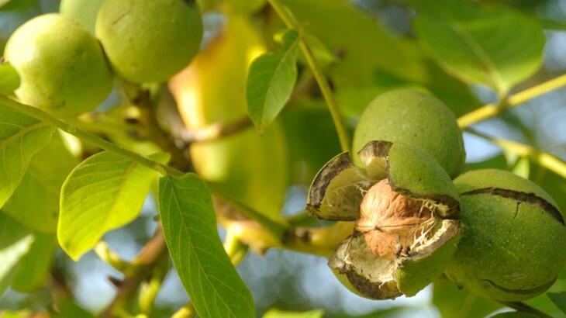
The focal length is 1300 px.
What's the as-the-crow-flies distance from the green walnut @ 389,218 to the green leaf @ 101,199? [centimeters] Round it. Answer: 13 centimeters
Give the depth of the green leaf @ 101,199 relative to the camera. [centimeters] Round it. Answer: 53 centimeters
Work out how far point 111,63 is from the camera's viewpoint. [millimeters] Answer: 532 millimeters
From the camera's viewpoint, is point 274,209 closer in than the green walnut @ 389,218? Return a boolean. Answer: False
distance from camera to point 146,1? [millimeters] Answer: 526 millimeters
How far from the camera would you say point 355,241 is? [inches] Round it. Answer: 19 inches
